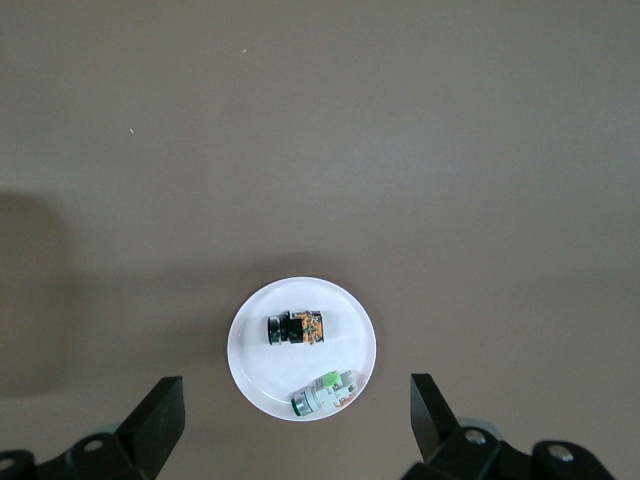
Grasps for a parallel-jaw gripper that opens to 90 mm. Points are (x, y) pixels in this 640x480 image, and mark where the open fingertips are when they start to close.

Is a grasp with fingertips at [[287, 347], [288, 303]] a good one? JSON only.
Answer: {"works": true}

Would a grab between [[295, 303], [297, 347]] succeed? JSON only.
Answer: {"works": true}

